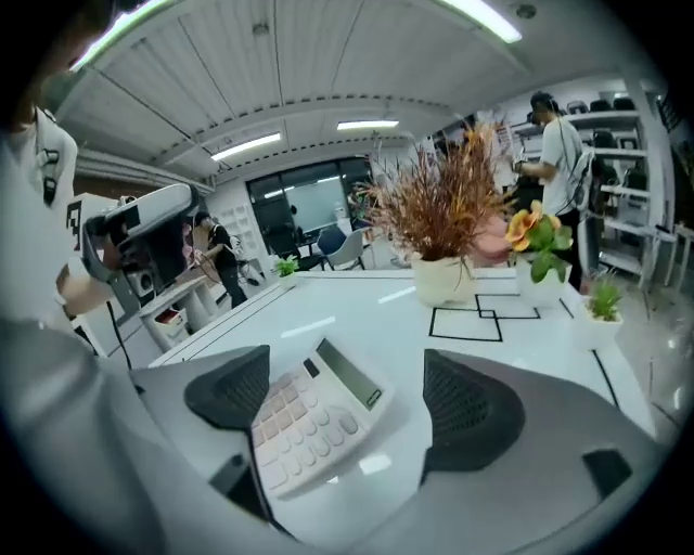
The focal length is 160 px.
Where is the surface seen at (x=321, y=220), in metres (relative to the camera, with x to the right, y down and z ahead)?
(-0.684, -1.416, 4.327)

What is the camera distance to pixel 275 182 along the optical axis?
3.814 metres

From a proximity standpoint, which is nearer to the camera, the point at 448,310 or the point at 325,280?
the point at 448,310

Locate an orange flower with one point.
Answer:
(531, 233)

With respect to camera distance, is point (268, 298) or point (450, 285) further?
point (268, 298)

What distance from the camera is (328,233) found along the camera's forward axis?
230.0 cm

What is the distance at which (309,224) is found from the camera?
4279 mm

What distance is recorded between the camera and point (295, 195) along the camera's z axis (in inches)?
158.35

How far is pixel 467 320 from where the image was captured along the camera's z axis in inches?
7.71

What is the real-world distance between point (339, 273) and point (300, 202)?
4238 millimetres

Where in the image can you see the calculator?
(309,417)

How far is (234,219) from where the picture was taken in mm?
3445

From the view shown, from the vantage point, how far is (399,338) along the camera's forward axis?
0.207m

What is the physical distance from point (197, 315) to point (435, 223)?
100.34 inches

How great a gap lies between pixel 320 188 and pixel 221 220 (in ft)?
8.822

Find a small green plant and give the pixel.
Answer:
(602, 298)

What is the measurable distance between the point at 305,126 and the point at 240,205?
239.7 centimetres

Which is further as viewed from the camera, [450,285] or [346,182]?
[346,182]

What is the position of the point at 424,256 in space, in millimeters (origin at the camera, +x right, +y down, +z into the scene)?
(117, -24, 232)

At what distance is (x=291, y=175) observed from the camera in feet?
12.720
